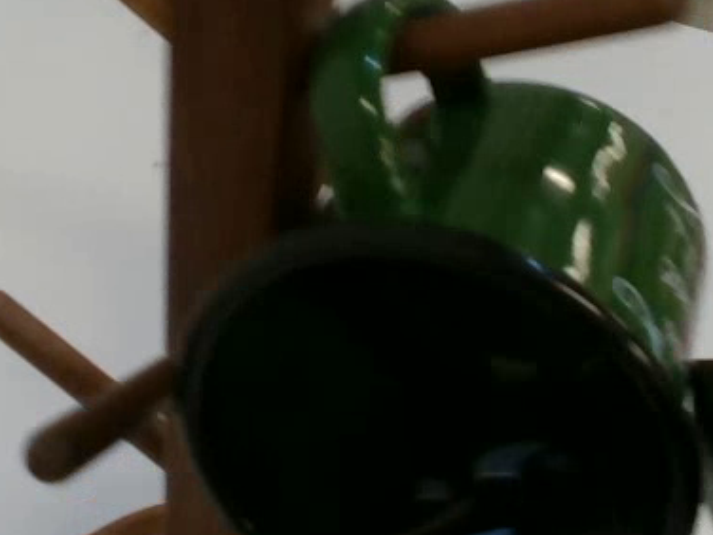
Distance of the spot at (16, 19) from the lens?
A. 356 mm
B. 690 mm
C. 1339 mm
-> B. 690 mm
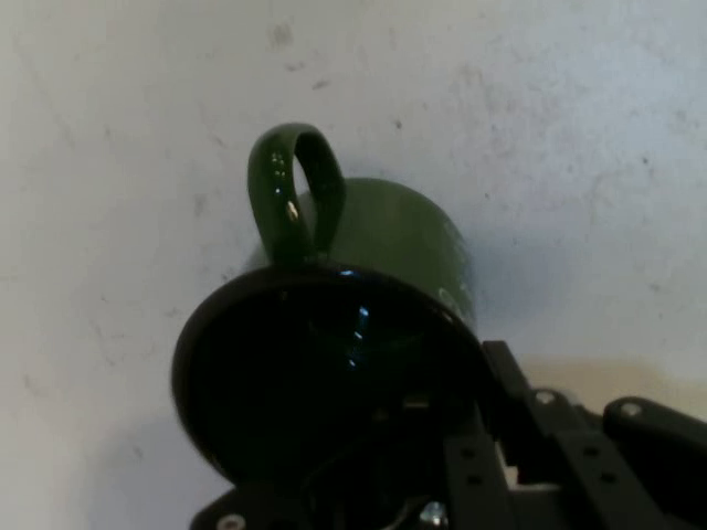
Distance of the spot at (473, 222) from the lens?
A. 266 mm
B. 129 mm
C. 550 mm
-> A. 266 mm
